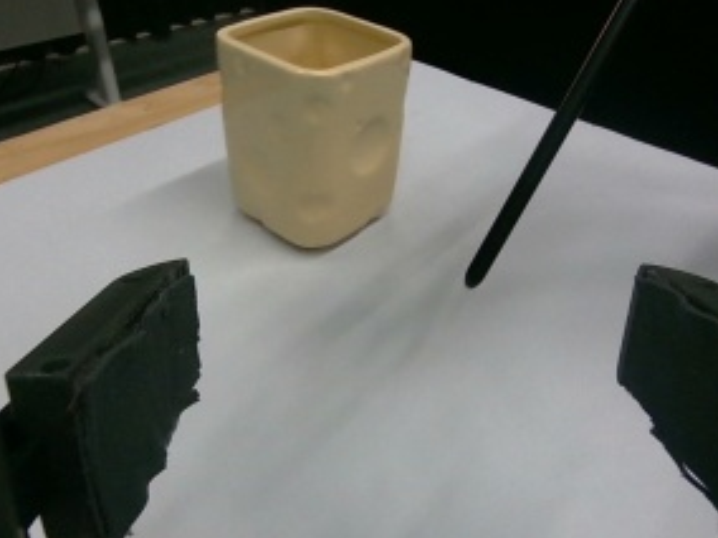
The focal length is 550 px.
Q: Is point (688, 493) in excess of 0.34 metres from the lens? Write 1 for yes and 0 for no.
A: 0
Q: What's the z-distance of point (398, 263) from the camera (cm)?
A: Approximately 32.6 centimetres
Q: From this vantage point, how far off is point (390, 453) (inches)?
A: Approximately 9.1 inches
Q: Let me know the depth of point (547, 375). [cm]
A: Approximately 26.9 centimetres
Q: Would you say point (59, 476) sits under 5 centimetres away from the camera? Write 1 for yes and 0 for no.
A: 0
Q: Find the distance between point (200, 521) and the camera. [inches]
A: Approximately 8.1 inches
